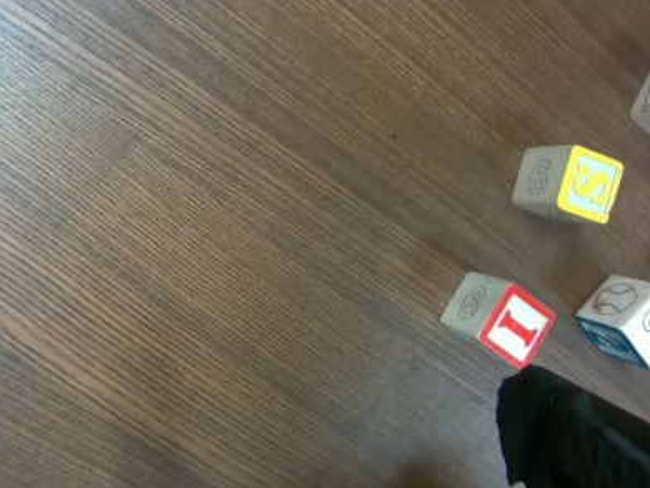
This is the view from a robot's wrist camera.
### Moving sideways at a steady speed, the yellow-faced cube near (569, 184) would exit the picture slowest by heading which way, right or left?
Left

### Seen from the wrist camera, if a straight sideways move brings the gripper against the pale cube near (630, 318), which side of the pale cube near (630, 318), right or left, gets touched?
Left

